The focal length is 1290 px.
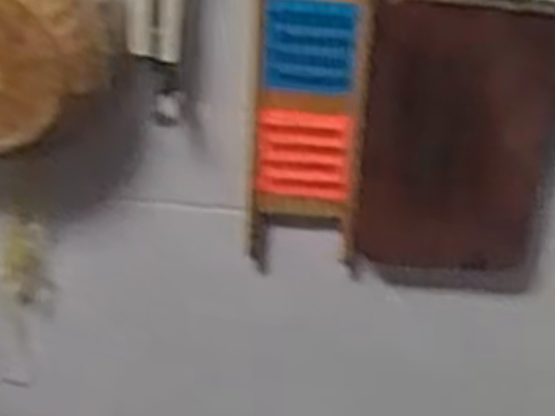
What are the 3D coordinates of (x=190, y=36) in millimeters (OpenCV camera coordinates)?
(-74, -148, 1120)

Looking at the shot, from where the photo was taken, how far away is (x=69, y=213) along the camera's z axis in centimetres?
118.6

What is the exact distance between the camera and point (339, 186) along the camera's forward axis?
121.8 centimetres

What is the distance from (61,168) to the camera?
116.9 cm

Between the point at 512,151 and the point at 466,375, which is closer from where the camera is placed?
the point at 512,151

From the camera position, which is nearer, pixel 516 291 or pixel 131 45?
pixel 131 45

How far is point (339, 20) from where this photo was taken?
1100mm

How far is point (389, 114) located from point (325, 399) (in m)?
0.376

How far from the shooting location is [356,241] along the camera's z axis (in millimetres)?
1256

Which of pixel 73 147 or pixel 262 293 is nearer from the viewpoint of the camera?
pixel 73 147

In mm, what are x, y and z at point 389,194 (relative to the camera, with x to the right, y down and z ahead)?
(106, -13, 1215)

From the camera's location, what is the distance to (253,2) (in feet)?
3.642

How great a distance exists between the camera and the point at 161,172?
1222mm

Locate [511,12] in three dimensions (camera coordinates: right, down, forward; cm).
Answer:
(20.1, -16.9, 110.1)

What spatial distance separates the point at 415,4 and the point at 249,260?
0.339 metres

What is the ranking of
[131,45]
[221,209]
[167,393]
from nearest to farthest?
[131,45] → [221,209] → [167,393]

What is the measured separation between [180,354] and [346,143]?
0.339 metres

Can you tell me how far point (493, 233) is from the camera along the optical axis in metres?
1.224

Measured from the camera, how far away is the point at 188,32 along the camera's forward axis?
44.13 inches

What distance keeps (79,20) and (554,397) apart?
621 mm

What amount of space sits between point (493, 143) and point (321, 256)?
0.220m

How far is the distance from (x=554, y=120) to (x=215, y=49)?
1.011ft

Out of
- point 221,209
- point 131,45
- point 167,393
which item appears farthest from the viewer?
point 167,393
